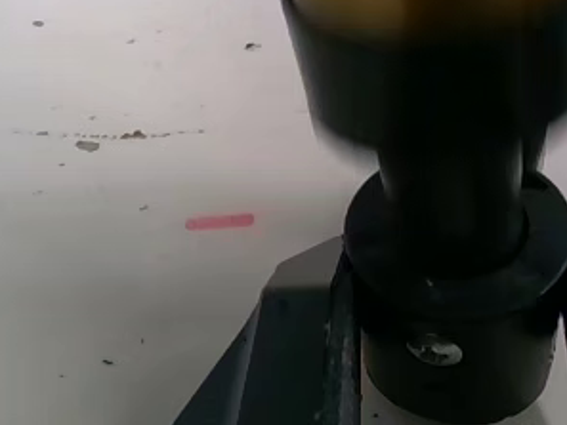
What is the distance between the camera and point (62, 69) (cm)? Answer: 15.4
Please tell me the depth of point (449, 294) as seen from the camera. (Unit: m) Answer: 0.081
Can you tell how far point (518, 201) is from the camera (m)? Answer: 0.078
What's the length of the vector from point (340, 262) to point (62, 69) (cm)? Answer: 9.0
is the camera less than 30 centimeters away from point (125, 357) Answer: Yes.
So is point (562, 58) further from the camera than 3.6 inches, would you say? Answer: No.
